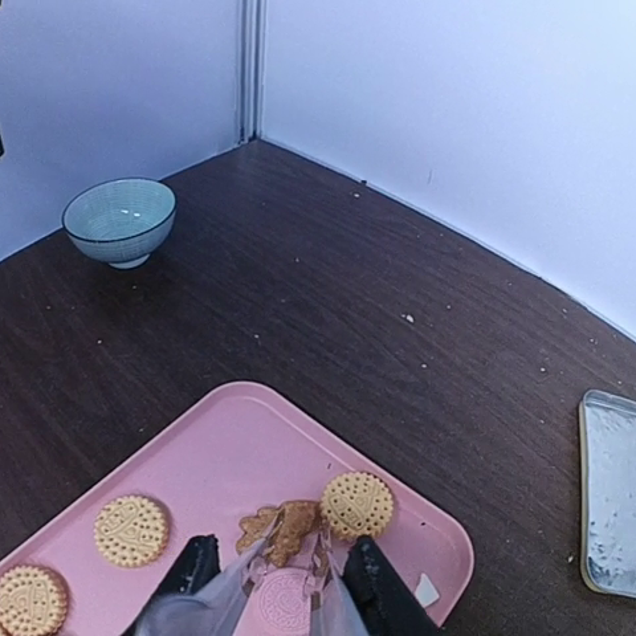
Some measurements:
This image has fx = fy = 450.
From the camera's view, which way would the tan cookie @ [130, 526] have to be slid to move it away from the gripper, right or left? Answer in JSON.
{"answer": "left"}
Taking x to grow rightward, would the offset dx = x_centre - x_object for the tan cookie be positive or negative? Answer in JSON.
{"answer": "positive"}
